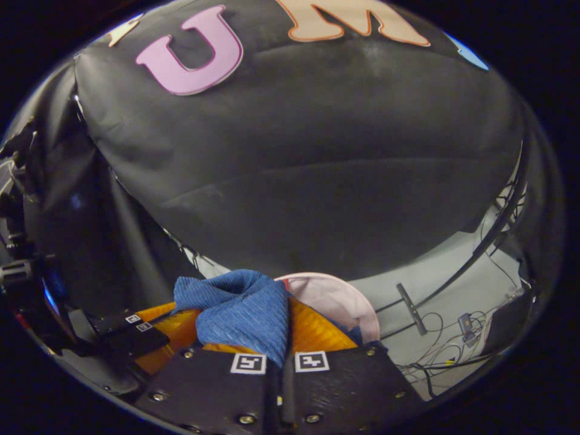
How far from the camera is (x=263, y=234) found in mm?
617

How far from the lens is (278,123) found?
392 mm

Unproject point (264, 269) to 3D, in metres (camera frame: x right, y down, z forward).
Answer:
(-0.098, 0.234, 0.732)

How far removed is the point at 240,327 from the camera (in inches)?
3.51

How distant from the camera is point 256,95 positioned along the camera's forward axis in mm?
342

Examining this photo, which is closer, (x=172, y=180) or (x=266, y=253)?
(x=172, y=180)

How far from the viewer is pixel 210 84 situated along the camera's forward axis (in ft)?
1.034

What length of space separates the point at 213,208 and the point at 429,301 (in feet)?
3.269

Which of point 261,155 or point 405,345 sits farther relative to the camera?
point 405,345

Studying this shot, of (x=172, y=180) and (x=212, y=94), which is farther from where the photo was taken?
(x=172, y=180)

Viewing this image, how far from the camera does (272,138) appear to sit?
420mm

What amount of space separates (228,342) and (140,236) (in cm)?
67.1

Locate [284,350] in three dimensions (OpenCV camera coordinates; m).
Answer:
(-0.002, 0.076, 0.076)

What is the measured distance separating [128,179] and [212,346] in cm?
70.2

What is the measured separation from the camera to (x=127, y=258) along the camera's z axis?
1.749 feet

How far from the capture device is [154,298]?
67.0cm

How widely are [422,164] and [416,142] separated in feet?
0.236
